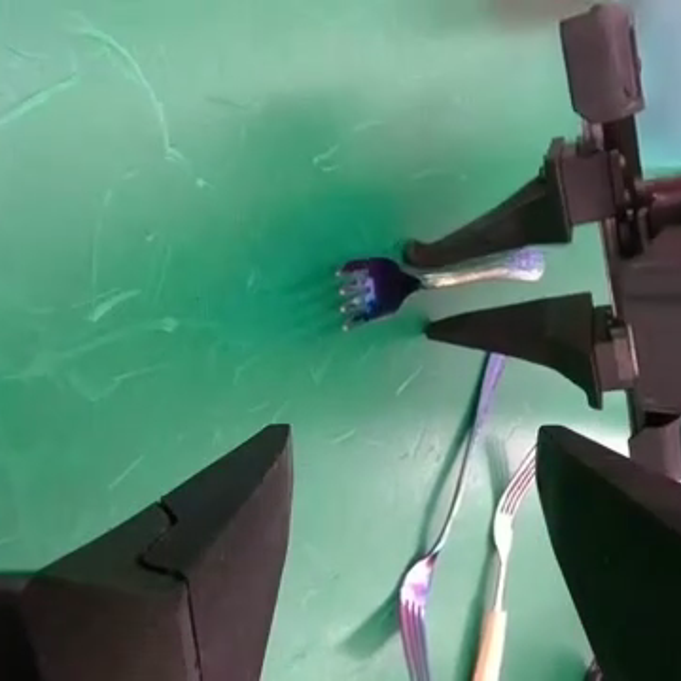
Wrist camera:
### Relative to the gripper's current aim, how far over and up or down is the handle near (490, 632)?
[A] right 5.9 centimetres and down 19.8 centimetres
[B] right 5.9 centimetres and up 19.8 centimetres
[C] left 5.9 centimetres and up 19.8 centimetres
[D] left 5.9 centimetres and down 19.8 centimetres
A

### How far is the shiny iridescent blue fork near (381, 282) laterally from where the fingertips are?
left 0.2 centimetres

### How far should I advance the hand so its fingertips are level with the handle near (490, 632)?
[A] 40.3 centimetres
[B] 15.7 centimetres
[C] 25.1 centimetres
B

